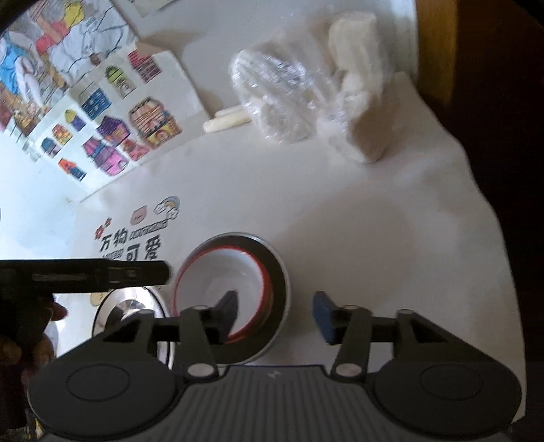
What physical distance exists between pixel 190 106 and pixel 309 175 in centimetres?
25.0

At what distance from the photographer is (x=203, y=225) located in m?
0.336

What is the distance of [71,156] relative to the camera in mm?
396

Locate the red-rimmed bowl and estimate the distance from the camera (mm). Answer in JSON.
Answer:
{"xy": [218, 279], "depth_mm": 249}

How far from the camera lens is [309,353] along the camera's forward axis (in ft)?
0.731

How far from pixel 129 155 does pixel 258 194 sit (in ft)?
1.067

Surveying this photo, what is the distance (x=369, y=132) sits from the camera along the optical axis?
0.243 meters

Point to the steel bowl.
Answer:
(129, 313)

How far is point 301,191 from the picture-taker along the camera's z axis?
0.999ft

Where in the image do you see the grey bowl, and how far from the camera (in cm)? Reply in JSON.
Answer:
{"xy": [279, 282], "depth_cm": 20.7}

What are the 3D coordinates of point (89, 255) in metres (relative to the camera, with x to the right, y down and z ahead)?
(-0.383, 0.041, 0.417)

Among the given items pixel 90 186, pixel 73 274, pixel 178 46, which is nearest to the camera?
pixel 73 274

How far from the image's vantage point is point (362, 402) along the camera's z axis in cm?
4.3

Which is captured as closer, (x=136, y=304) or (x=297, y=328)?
(x=297, y=328)

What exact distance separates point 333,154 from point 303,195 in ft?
0.236

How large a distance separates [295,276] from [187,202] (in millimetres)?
210

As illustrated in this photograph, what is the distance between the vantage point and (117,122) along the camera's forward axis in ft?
1.212

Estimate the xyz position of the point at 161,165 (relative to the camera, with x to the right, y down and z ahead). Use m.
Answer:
(-0.220, -0.135, 0.439)

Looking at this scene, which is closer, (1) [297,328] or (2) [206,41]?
(1) [297,328]

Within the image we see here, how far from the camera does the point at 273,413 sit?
0.042 m
